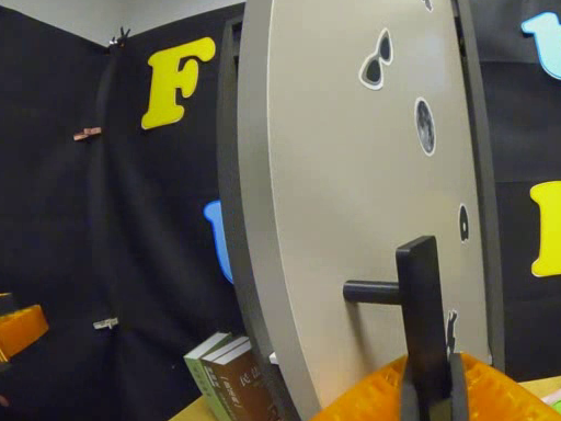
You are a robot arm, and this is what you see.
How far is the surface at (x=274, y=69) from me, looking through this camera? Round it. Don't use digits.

five inches

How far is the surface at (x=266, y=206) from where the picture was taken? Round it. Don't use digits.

five inches

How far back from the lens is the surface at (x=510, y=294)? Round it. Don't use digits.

thirty-four inches

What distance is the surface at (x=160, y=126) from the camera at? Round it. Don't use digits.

thirty-seven inches

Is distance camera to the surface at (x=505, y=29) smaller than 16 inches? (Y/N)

N

